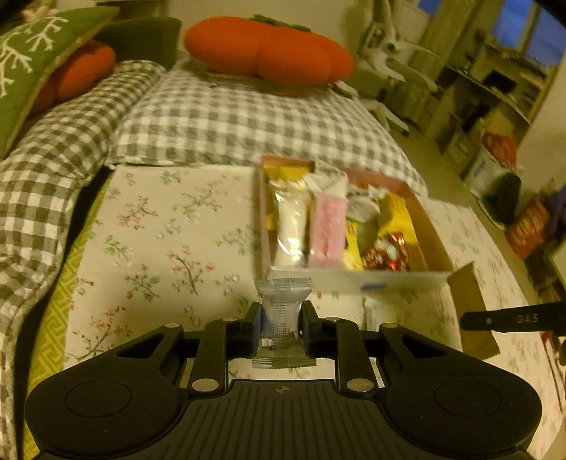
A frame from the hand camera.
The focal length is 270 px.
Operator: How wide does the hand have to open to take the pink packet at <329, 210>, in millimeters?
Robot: Roughly 38 millimeters
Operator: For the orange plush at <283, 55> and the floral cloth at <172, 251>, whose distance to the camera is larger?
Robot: The orange plush
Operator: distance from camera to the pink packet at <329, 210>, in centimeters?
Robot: Roughly 28.3 centimeters
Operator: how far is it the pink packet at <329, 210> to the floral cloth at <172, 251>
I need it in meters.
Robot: Roughly 0.179 meters
